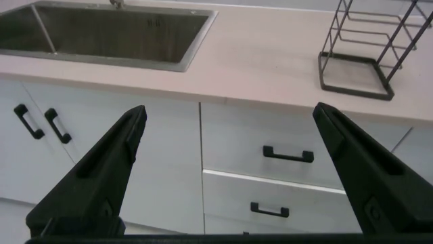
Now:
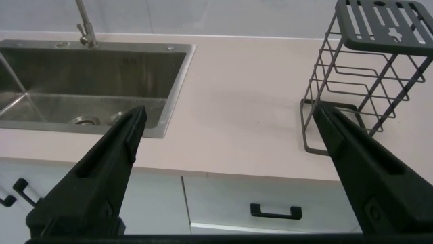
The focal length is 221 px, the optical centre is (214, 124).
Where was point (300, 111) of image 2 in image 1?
[318, 60]
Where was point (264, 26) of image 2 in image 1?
out of view
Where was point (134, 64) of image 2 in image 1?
[158, 26]
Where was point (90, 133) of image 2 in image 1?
[118, 65]
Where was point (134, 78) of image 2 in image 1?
[156, 41]
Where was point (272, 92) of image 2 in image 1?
[291, 47]
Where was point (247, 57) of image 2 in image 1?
[267, 22]
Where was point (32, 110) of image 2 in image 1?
hidden
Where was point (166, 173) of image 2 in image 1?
[187, 96]
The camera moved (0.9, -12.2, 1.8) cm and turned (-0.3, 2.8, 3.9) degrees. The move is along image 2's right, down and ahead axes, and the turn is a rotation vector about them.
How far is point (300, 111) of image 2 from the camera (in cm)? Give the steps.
In image 1: (318, 60)
Lens distortion: small
With the camera's turn undone = (318, 60) rotated by (0.3, -2.8, -3.9) degrees = (301, 54)
Disparity in y = 54 - 111 = -57 px
Pixels from centre = 54 - 124 = -70 px
Depth = (focal length * move down - pixels from centre * move ahead) / disparity = (221 * (-12.2) - (-70) * 1.8) / (-57) = (-2696.2 - (-126)) / (-57) = -2570.2 / (-57) = 45.1 cm
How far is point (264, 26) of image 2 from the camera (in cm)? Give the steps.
In image 1: out of view, so can't triangulate
Estimated depth ~ 74.8 cm
